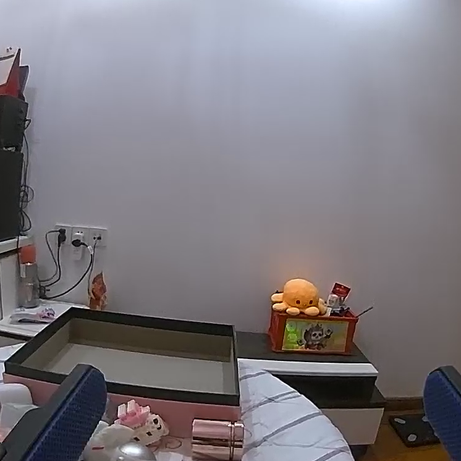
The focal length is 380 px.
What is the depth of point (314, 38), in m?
1.459
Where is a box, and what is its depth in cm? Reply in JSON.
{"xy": [291, 333], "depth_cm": 143.9}
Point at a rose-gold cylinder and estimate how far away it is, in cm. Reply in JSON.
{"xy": [215, 439], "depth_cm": 34.4}
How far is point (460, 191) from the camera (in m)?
1.643
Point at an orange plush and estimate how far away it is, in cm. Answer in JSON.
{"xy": [298, 300], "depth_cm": 143.3}
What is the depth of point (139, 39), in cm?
138.7
